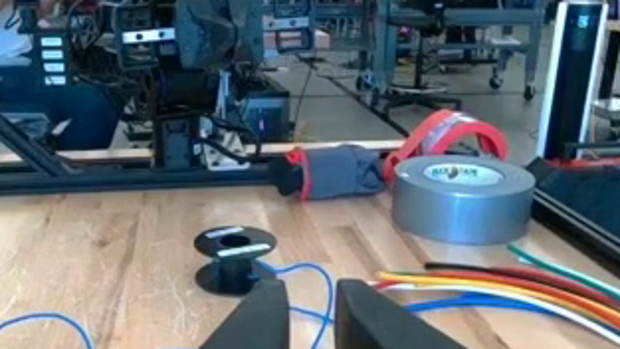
Query: Tell me the distance between the camera and pixel x=232, y=276.
Result: 0.499 m
Query: Verify: pixel x=555, y=163 has smaller depth from the camera than pixel x=12, y=229. (Y/N)
Result: N
Query: Distance, pixel x=397, y=294 to pixel x=12, y=229?
Result: 0.359 m
Query: Any idea how far pixel x=232, y=276 is from pixel x=74, y=209?
Result: 0.225 m
Query: I want to know how far pixel x=397, y=294 is from the camera.
Result: 0.490 m
Query: What depth does the camera see pixel x=74, y=209 at?
Result: 0.629 m
